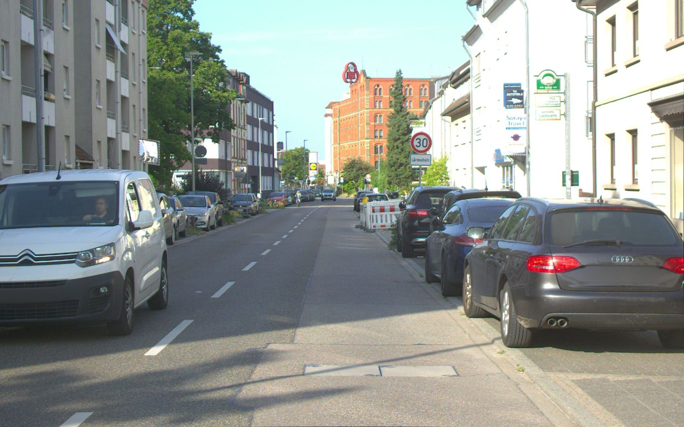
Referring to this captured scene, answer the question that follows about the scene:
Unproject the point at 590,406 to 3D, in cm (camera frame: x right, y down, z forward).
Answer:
(177, 138, 862)

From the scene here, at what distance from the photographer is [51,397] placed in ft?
29.6

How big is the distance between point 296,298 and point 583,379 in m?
7.49

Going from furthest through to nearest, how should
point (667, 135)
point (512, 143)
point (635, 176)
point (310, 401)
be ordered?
point (512, 143) → point (635, 176) → point (667, 135) → point (310, 401)

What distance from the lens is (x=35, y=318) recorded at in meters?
12.5

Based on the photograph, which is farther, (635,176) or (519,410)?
(635,176)

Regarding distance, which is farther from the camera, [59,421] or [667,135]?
[667,135]

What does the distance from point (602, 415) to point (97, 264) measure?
6.15 metres

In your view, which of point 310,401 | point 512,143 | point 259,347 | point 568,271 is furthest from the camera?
point 512,143

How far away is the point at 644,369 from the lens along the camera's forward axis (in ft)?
33.7

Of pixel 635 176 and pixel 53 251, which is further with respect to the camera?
pixel 635 176

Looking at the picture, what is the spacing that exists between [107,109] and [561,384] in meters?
47.6

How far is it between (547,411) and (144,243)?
614 cm

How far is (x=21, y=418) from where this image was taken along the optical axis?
27.0 ft

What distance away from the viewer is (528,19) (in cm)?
4850

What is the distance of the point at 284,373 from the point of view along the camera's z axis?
1005 centimetres

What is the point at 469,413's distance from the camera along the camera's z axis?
833 cm

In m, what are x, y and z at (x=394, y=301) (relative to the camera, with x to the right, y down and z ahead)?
(0.75, 1.24, 16.47)

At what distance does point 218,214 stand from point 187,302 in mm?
32614

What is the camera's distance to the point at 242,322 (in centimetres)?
1391

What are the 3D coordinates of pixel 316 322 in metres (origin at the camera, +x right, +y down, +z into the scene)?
(-0.27, 1.29, 14.00)

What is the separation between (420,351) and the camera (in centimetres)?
1158

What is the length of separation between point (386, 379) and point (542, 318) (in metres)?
1.86
